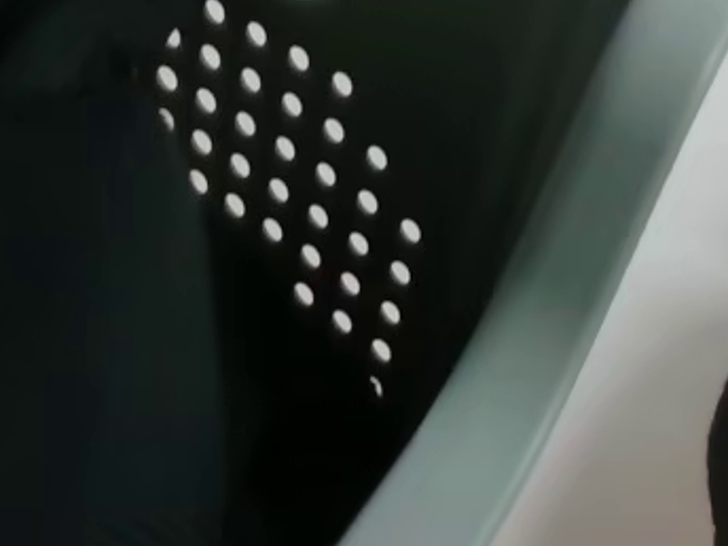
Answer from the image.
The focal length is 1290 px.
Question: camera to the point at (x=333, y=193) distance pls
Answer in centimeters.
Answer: Approx. 24.5 centimeters.

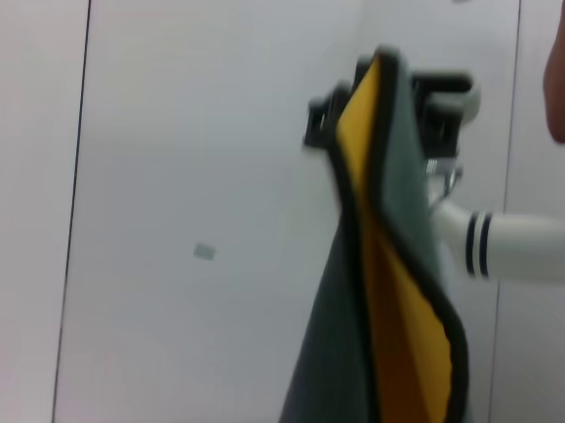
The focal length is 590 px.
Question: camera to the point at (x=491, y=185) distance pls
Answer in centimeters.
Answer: Approx. 148.7 centimeters.

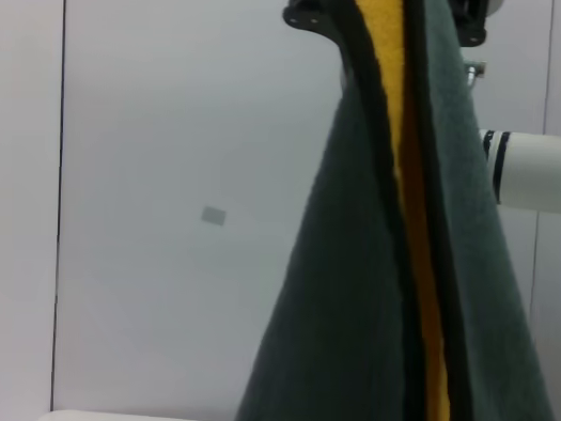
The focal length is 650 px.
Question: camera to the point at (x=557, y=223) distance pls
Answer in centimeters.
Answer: Approx. 142.7 centimeters.

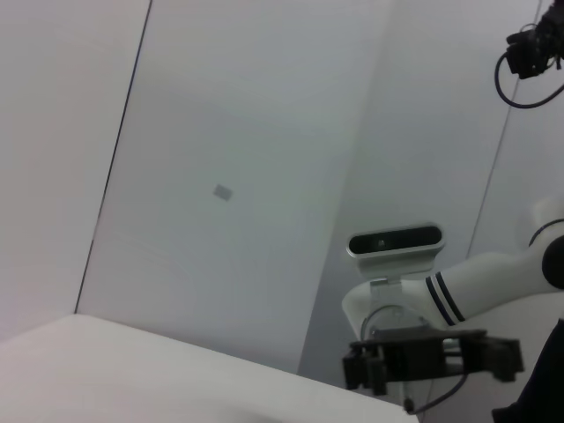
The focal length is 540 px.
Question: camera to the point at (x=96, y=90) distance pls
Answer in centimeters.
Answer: Approx. 81.3 centimeters.

